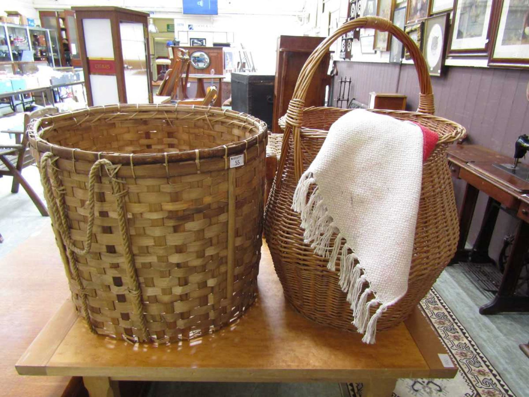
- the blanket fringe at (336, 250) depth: 999 mm
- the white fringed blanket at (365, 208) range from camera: 953 mm
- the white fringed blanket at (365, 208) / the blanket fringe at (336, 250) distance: 111 mm
